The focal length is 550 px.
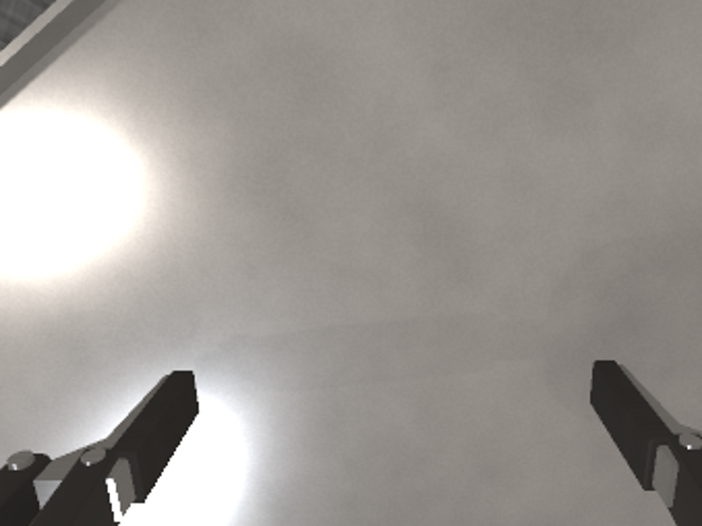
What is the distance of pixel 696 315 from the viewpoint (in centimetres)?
14.8

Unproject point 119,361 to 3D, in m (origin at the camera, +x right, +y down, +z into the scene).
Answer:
(-0.066, 0.028, 0.166)

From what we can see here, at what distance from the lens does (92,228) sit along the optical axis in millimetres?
155

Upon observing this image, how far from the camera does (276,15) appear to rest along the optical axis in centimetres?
13.5

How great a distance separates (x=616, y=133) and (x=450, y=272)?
5.6cm

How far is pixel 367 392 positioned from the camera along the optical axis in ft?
0.533

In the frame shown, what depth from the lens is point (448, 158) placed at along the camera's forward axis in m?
0.141

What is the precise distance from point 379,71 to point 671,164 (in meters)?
0.080

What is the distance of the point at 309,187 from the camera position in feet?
0.481

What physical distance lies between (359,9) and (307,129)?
0.032 m

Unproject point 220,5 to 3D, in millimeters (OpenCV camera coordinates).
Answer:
(-31, -62, 136)

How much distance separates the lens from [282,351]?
0.161 m

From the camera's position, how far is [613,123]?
13.5cm
